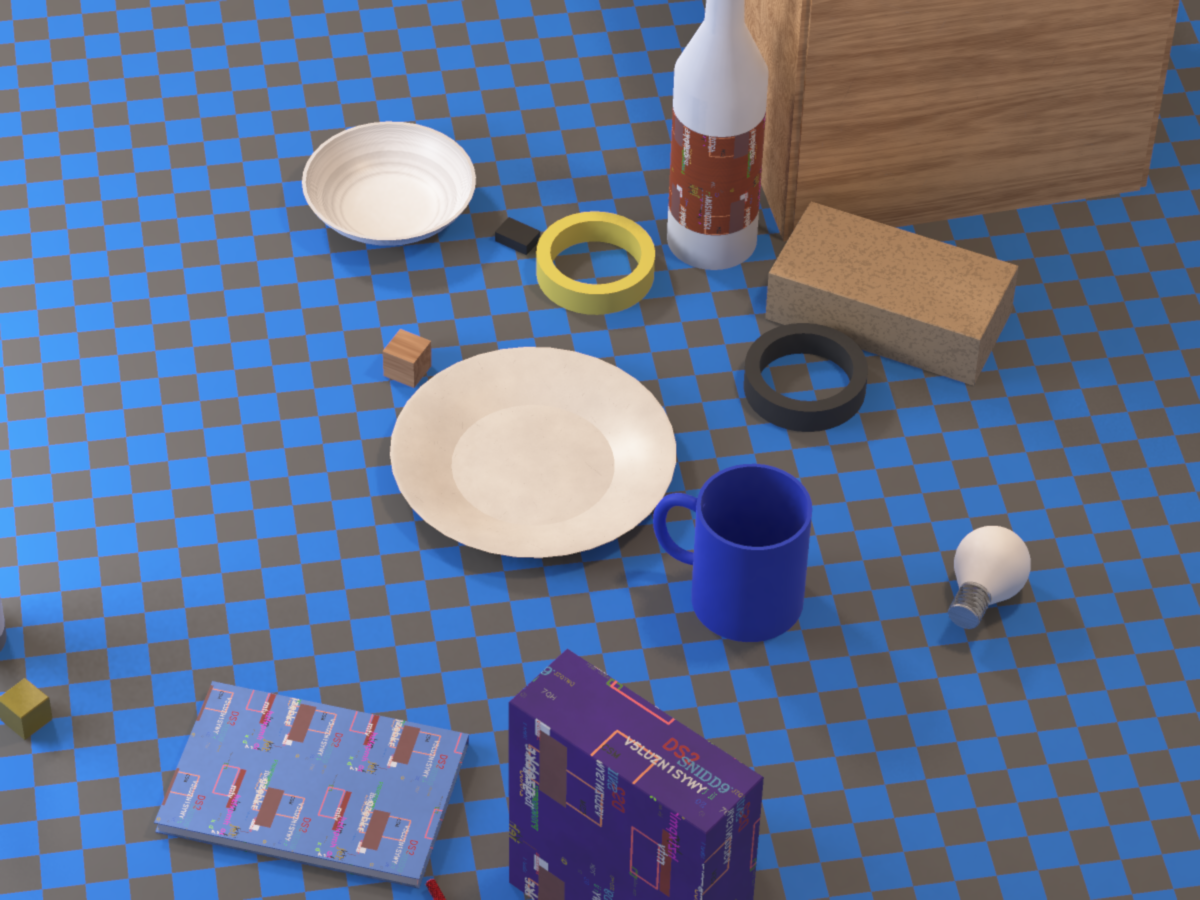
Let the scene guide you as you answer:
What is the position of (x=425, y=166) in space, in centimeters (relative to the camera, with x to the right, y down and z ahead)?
(-14.9, -24.2, 301.7)

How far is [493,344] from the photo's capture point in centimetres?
289.1

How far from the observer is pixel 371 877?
8.287ft

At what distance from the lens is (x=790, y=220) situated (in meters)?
2.963

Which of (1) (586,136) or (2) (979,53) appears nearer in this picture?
(2) (979,53)

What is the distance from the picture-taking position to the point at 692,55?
2817mm

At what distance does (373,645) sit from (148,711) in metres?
0.177

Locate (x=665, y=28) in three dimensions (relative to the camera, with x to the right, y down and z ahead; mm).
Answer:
(59, -378, 3163)

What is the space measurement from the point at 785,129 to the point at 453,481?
16.32 inches

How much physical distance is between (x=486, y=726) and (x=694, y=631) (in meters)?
0.182

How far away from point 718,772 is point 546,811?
0.497 ft

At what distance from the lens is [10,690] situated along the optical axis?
260.2 centimetres

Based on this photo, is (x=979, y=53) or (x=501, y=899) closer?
(x=501, y=899)

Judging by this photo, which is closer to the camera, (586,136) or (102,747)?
(102,747)

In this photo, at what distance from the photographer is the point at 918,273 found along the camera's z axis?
2.878 m

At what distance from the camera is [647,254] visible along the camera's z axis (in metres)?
2.931

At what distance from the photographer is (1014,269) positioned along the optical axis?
113.53 inches
